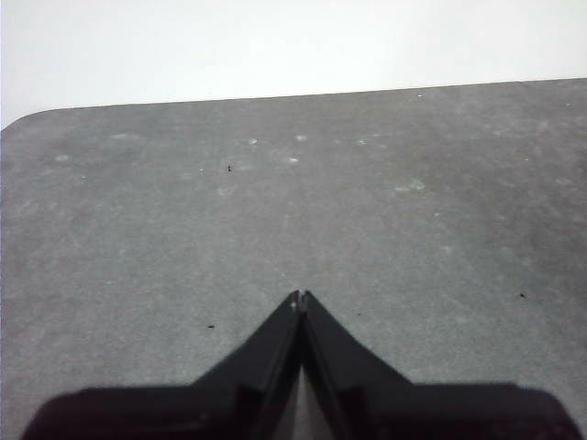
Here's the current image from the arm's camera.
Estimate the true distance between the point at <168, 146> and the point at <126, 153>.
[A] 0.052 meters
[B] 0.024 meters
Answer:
[A]
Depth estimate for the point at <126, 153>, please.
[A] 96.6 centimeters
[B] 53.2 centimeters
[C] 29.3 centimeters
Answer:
[B]
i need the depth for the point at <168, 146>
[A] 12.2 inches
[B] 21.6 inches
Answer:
[B]
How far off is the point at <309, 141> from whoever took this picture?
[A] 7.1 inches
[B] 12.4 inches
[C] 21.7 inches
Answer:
[C]
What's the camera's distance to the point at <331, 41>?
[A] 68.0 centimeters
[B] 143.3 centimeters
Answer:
[A]
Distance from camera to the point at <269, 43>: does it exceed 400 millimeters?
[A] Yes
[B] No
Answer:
[A]
